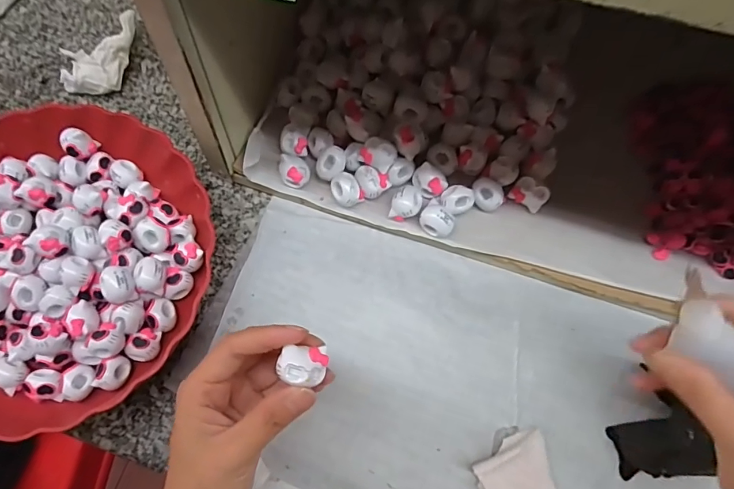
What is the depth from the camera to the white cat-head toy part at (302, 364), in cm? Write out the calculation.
Edges: (275, 366), (327, 366)
Real span across the line of sight ~ 2.7 cm
Span in the image = 327 - 275 = 52 px
Focal length ~ 440 px
Depth = focal length * real span / span in the image = 440 * 2.7 / 52 = 22.8 cm
